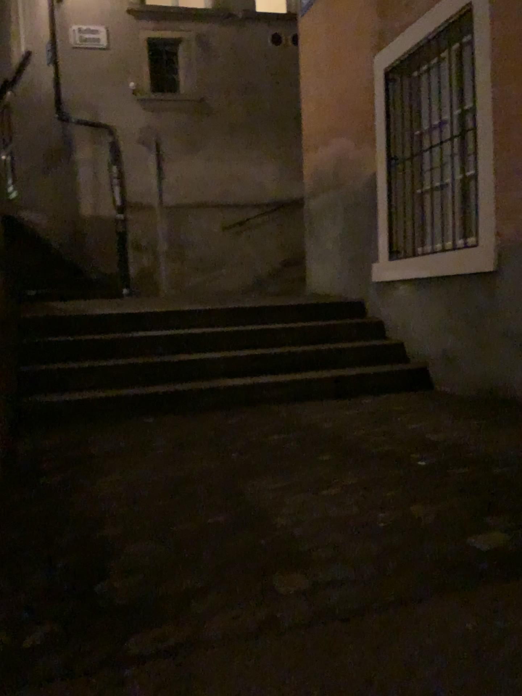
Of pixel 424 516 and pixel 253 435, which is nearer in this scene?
pixel 424 516

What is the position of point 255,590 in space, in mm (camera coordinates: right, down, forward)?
(-10, 588, 1372)

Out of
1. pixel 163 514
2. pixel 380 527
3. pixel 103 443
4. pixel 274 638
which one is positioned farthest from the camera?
pixel 103 443

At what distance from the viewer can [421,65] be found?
413cm

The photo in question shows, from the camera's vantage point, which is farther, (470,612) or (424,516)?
(424,516)

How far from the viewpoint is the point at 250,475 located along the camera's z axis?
2.25 m

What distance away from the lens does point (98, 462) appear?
8.23ft

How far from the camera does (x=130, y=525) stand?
1807 mm

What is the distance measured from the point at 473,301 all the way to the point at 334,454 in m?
1.60

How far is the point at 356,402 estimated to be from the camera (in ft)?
11.7

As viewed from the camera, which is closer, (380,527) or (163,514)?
(380,527)

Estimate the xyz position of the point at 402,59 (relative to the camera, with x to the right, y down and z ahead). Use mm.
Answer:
(1042, -2050, 4254)

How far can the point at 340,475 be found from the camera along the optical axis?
2.19 meters

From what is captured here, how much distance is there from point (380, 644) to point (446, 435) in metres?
1.71

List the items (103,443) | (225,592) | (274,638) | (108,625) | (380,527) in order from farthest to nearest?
(103,443) > (380,527) > (225,592) > (108,625) > (274,638)

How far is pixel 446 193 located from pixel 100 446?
2.68m

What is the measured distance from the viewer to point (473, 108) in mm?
3467

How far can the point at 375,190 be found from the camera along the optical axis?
4652 mm

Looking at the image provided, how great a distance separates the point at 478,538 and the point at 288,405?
204cm

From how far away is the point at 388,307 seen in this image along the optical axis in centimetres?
461

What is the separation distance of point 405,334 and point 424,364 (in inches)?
13.1

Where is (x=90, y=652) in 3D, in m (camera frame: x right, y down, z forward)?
(-0.34, 0.62, 1.16)

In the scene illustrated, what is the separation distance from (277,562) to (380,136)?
12.6 feet
